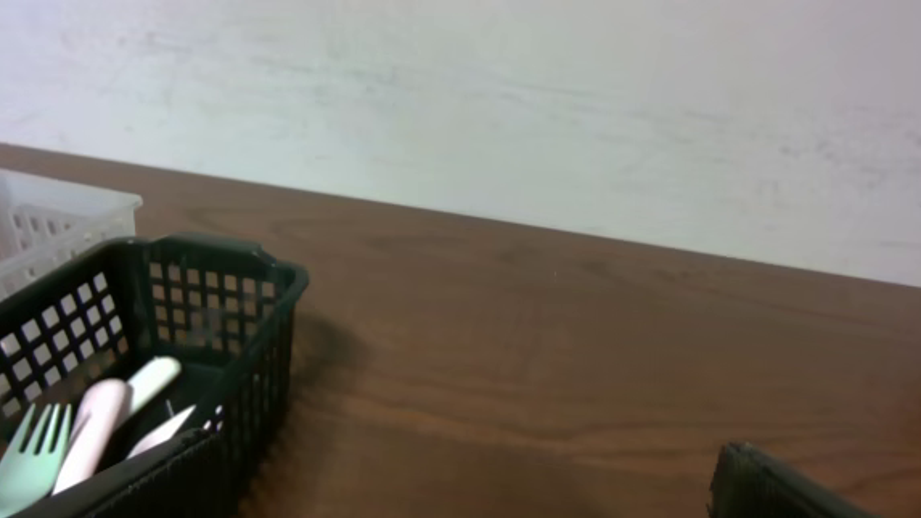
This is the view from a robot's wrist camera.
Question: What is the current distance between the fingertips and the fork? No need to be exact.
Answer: 261 millimeters.

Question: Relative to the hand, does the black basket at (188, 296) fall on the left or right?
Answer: Left.

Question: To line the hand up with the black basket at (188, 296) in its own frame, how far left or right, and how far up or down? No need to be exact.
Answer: Left: 174 millimeters, down: 69 millimeters.

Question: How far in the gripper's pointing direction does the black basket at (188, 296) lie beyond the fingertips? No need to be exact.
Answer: 220 millimeters.

